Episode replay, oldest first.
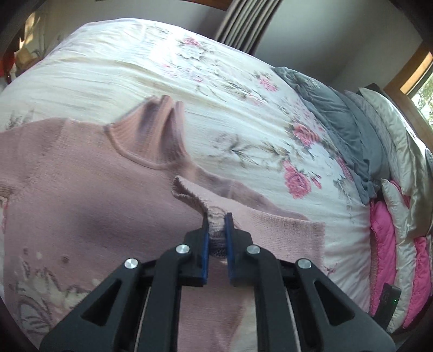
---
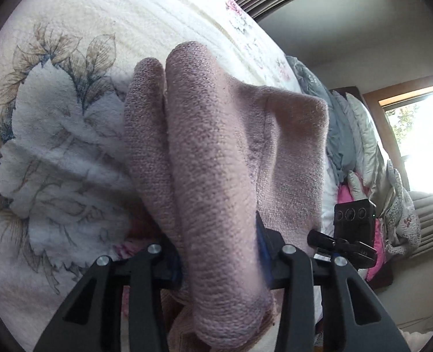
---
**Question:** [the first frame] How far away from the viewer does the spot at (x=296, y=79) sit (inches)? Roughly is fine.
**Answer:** 27

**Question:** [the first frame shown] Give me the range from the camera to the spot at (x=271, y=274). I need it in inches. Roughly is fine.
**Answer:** 2

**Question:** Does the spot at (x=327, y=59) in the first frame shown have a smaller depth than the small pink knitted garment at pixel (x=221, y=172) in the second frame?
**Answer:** No

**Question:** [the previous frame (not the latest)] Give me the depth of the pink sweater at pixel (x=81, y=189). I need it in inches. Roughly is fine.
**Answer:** 7

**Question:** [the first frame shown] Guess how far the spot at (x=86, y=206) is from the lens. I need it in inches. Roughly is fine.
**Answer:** 7

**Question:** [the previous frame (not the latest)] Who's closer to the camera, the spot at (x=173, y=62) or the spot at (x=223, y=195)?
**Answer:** spot at (x=223, y=195)

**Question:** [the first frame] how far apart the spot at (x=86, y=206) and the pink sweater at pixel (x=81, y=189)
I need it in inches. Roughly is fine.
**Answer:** 1

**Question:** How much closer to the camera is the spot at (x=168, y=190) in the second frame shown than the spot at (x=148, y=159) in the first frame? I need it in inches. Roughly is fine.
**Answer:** 7

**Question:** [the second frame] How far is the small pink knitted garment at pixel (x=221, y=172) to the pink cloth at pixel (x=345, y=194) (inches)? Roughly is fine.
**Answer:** 41

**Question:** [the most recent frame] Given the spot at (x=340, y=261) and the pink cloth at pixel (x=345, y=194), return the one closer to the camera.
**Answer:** spot at (x=340, y=261)

